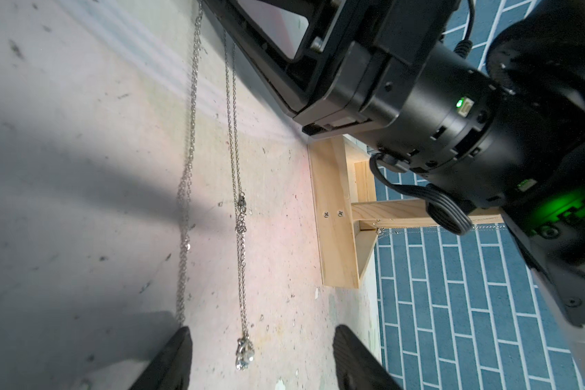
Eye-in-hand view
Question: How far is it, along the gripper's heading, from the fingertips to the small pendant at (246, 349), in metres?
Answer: 0.021 metres.

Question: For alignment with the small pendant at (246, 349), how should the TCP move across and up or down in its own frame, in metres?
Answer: Left by 0.010 metres; down by 0.045 metres.

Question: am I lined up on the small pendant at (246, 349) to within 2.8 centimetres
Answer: no

